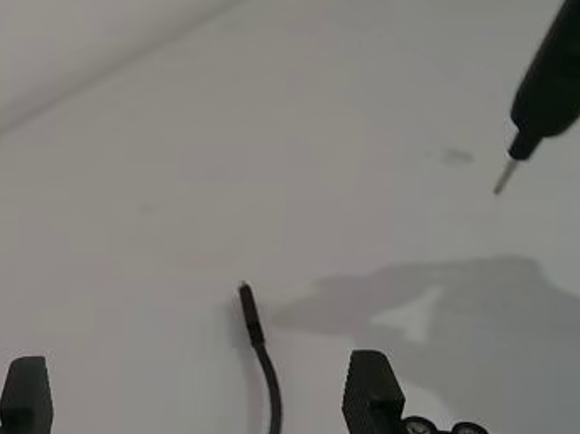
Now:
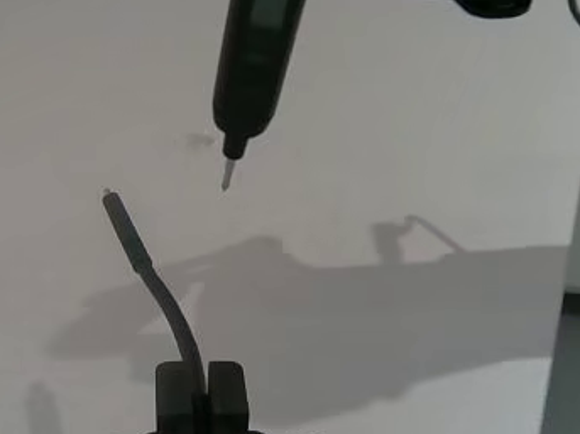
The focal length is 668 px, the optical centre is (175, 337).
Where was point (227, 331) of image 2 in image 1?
[465, 338]
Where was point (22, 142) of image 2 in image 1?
[284, 135]
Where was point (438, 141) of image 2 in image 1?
out of view
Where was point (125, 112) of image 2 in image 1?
[391, 122]
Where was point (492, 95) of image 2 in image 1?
out of view
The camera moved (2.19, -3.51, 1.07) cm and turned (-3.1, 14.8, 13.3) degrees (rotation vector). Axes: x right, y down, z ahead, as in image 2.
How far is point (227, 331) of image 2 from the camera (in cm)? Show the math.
Match in image 1: (465, 338)
Lens distortion: small
With the camera's turn undone = (465, 338) rotated by (3.1, -14.8, -13.3) degrees = (268, 260)
Disparity in y = 260 − 331 = -71 px
Pixels from centre = 260 − 337 = -77 px
Depth = (focal length × move down − pixels from centre × move ahead) ÷ disparity = (668 × (-3.51) − (-77) × 1.07) ÷ (-71) = (-2344.68 − (-82.39)) ÷ (-71) = -2262.29 ÷ (-71) = 31.9 cm
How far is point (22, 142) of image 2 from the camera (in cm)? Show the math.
Match in image 1: (284, 135)
Lens distortion: small
With the camera's turn undone = (284, 135) rotated by (3.1, -14.8, -13.3) degrees = (58, 95)
Disparity in y = 95 − 142 = -47 px
Pixels from centre = 95 − 337 = -242 px
Depth = (focal length × move down − pixels from centre × move ahead) ÷ disparity = (668 × (-3.51) − (-242) × 1.07) ÷ (-47) = (-2344.68 − (-258.94)) ÷ (-47) = -2085.74 ÷ (-47) = 44.4 cm
